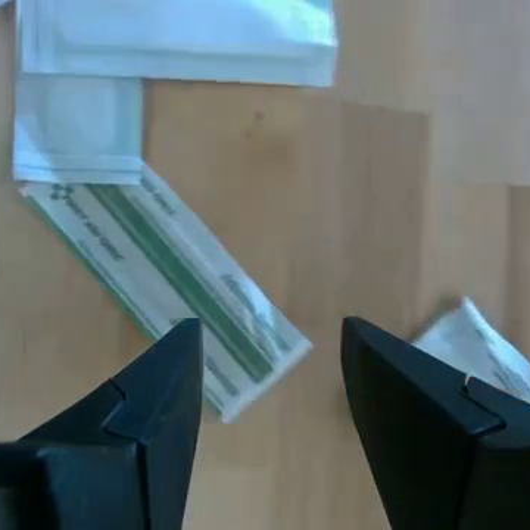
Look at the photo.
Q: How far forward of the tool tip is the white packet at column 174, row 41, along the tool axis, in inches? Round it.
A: 2 inches
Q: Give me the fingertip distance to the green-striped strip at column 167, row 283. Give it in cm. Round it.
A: 4 centimeters
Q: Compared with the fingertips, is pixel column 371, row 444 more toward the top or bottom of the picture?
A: bottom
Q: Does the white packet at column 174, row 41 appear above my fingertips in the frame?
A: yes
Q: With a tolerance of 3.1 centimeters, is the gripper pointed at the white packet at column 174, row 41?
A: no
